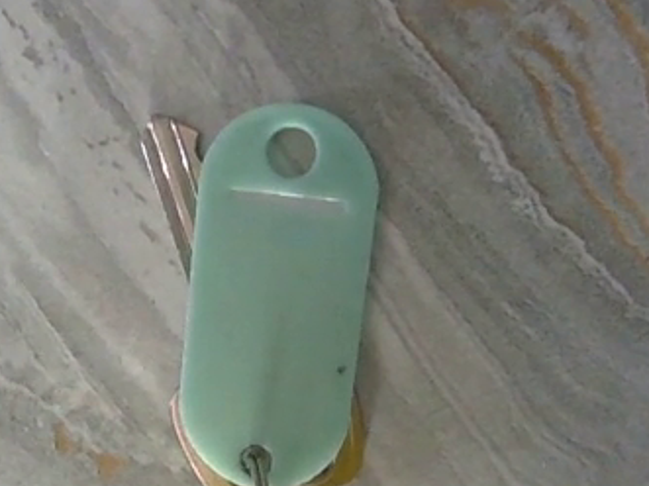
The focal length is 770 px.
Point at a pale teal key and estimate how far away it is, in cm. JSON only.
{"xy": [281, 255], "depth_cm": 9.3}
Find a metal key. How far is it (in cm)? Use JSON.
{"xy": [167, 142], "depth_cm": 9.9}
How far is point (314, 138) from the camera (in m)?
0.092
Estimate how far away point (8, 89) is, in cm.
10.3
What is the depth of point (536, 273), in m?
0.091
